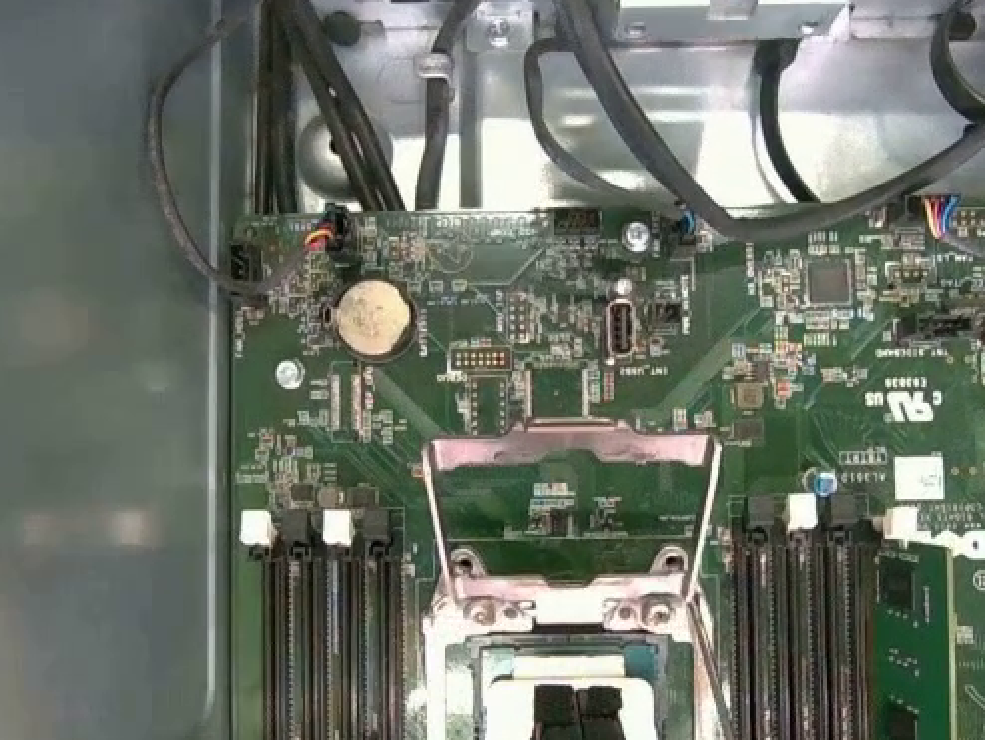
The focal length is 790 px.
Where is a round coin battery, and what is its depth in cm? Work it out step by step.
Pixel: (375, 318)
Edges: (346, 289), (405, 348)
Apparent size = sqrt((405 - 346)^2 + (348 - 289)^2) = 83 px
Real size ≈ 2.2 cm
Depth = focal length * real size / apparent size = 790 * 2.2 / 83 = 20.9 cm
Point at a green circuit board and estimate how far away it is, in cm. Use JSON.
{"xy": [493, 304], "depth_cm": 21.5}
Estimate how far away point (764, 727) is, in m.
0.206
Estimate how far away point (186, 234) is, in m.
0.182
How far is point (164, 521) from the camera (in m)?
0.182
